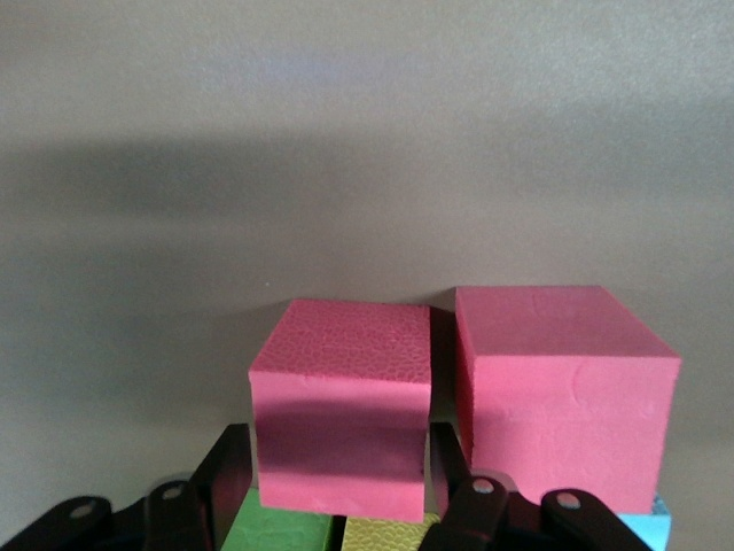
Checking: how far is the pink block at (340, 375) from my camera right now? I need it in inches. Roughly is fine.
6

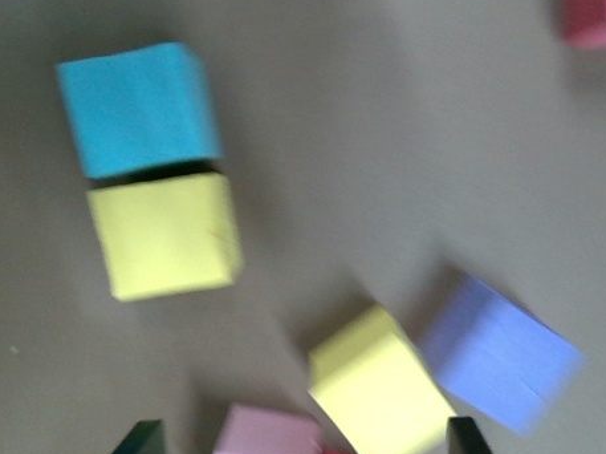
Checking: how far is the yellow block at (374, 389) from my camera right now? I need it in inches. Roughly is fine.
12

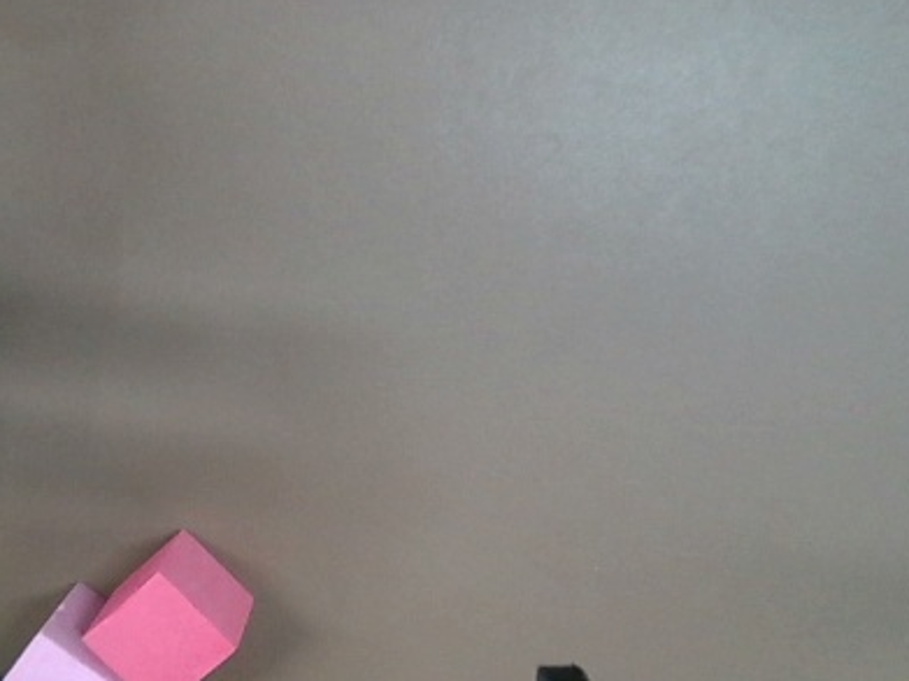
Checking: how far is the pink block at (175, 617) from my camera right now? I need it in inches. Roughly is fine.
18

